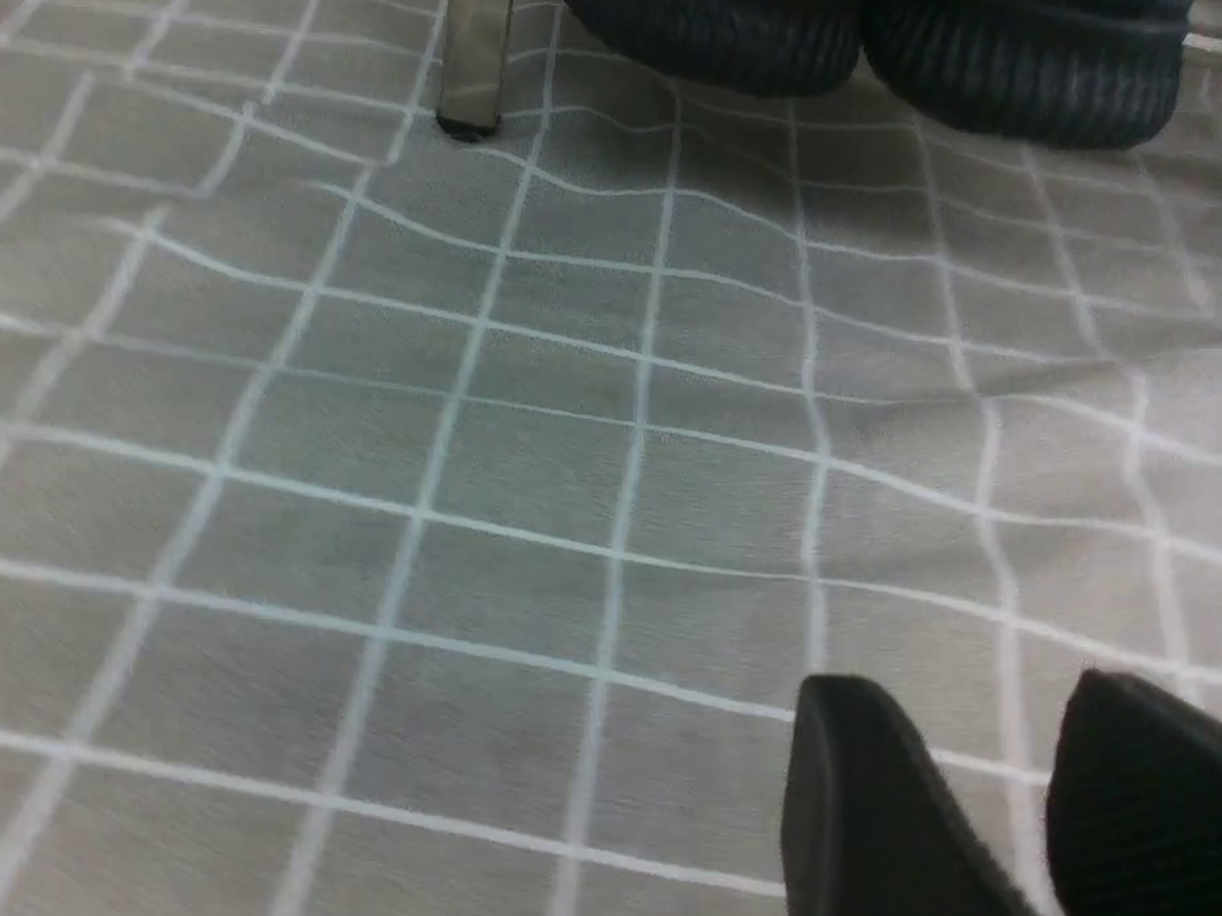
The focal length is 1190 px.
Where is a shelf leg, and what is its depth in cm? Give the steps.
Location: (476, 63)
Edges: (440, 58), (506, 64)
Span in pixels = √((506 − 440)² + (64 − 58)²) = 66 px
Physical span ≈ 2.1 cm
Depth = focal length × physical span ÷ span in pixels = 1190 × 2.1 ÷ 66 = 37.9 cm
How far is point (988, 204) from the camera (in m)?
0.42
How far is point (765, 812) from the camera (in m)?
0.24
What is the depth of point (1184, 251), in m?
0.42
